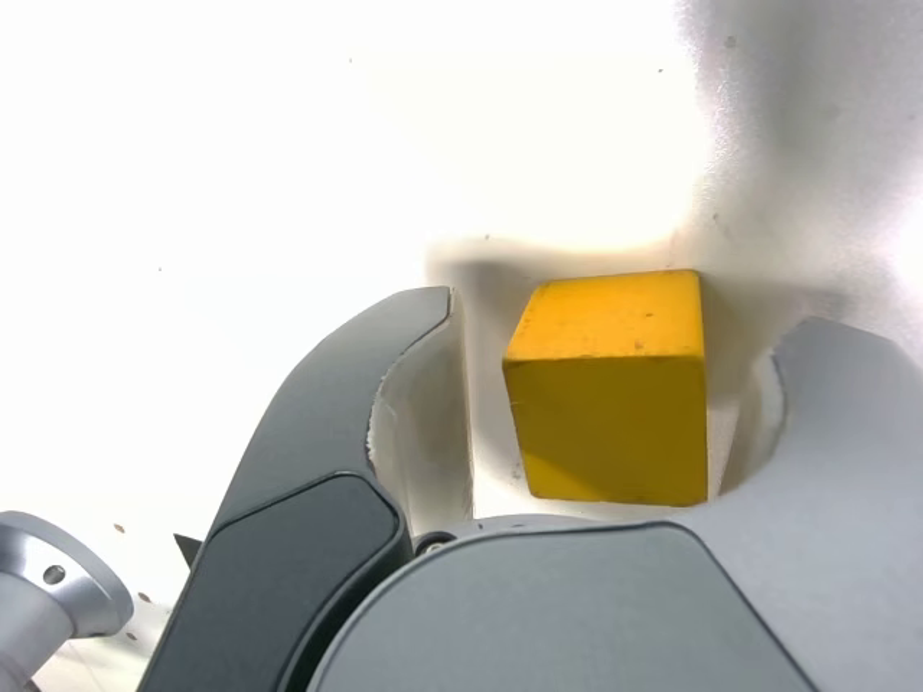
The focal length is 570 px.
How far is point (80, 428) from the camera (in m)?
0.268
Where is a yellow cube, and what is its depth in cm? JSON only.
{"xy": [603, 364], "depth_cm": 11.3}
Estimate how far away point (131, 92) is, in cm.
16.3
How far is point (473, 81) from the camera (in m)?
0.131
